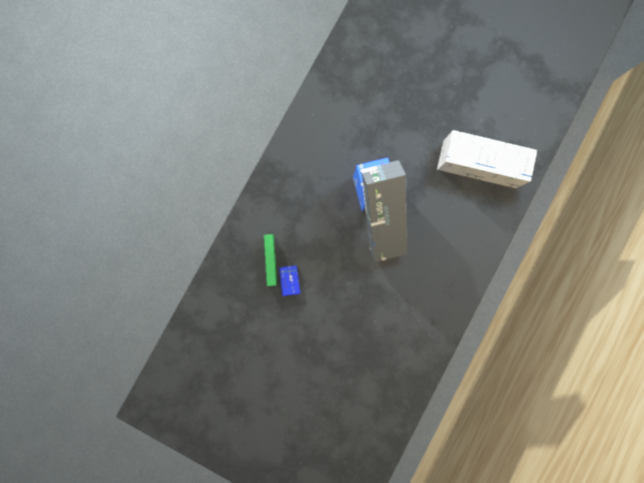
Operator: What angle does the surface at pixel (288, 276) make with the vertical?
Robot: 90 degrees
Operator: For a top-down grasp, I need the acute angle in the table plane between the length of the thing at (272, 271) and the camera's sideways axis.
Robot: 86 degrees
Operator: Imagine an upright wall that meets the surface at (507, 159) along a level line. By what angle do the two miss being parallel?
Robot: 90 degrees
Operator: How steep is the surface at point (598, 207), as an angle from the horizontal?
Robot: 90 degrees
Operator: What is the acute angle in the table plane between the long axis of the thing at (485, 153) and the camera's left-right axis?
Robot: 14 degrees
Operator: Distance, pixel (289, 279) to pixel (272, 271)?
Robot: 3.7 centimetres
